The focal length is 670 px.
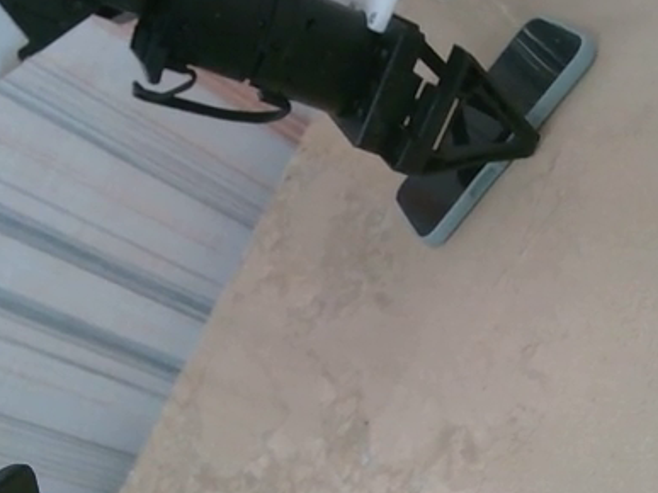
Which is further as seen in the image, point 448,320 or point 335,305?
point 335,305

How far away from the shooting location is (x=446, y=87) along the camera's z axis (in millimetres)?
331

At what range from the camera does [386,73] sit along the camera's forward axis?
0.332 metres

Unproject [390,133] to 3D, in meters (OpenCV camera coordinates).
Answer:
(0.031, -0.057, 0.342)

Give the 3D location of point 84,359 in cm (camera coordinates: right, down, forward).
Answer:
(-25.3, 11.8, 70.0)

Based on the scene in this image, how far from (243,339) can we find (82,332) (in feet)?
0.690

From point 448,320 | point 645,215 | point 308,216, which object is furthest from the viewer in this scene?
point 308,216

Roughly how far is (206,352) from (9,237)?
21.9 cm

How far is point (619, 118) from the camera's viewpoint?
33.6 centimetres

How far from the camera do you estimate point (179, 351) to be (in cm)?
73.9

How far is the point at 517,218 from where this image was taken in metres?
0.365

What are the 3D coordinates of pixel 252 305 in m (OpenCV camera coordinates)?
(-0.068, 0.053, 0.606)

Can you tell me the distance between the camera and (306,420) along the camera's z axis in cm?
44.6

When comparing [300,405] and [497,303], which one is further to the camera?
[300,405]

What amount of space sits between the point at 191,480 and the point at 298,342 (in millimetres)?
158

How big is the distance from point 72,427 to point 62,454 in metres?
0.031

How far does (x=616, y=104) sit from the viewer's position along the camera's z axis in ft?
1.125

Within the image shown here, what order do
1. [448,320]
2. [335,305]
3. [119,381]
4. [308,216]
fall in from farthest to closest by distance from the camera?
[119,381]
[308,216]
[335,305]
[448,320]

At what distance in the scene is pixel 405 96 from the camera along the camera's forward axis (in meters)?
0.336

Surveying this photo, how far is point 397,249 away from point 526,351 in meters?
0.152

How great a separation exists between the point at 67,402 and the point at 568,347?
0.568 meters

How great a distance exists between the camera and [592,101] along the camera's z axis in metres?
0.358
